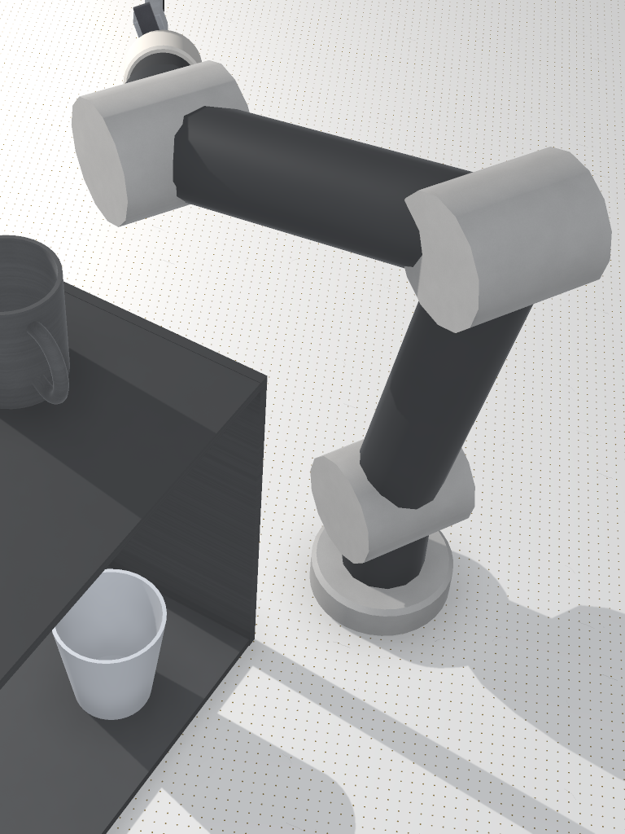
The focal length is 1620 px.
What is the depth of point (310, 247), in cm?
165.6
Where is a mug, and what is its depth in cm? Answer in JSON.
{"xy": [32, 325], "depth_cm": 101.4}
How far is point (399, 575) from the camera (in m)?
1.31
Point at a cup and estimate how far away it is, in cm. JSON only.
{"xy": [109, 634], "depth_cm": 127.5}
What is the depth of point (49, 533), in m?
1.00
